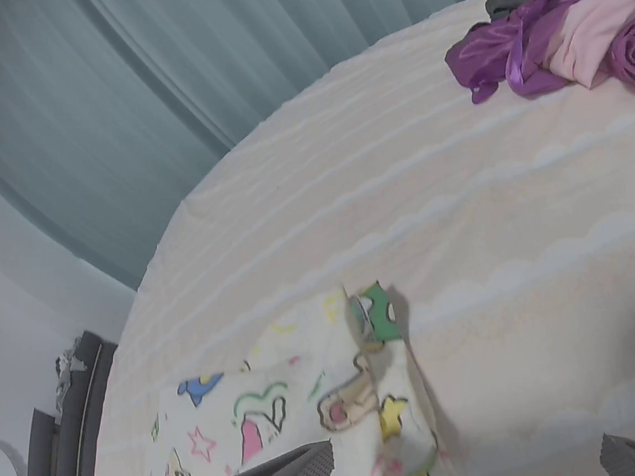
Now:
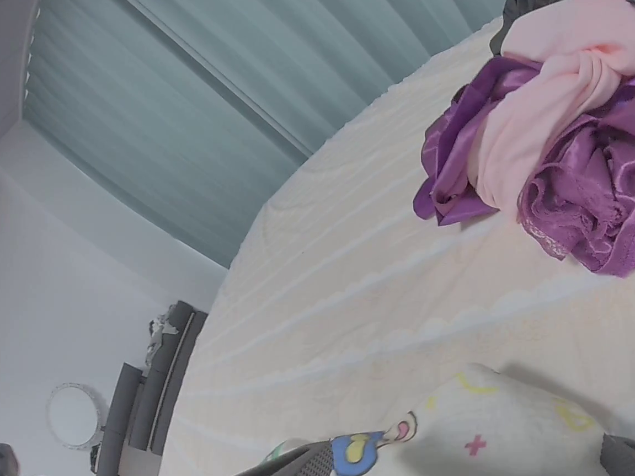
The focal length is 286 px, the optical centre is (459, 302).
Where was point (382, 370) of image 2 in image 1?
[506, 194]
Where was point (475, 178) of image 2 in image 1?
[551, 54]
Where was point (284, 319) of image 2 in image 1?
[274, 240]
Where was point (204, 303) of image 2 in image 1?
[114, 330]
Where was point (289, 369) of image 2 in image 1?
[310, 272]
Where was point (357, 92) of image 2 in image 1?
[291, 81]
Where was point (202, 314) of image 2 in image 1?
[112, 343]
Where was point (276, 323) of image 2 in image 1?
[258, 252]
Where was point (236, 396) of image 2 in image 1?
[198, 363]
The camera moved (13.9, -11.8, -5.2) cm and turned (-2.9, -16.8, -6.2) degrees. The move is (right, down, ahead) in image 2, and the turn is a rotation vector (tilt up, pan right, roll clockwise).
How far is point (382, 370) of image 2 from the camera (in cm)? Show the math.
Same point in image 1: (506, 194)
Lens distortion: small
Corrected for the turn = (506, 194) rotated by (2.9, 16.8, 6.2) degrees = (616, 176)
Parallax in x = 616 − 382 = 234 px
Pixels from centre = 616 − 459 = 157 px
Depth = (focal length × move right − pixels from centre × move ahead) / parallax = (286 × 13.9 − 157 × (-5.2)) / 234 = (3975.4 − (-816.4)) / 234 = 4791.8 / 234 = 20.5 cm
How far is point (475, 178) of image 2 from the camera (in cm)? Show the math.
Same point in image 1: (551, 54)
Lens distortion: too large to triangulate
Depth ≈ 19.2 cm
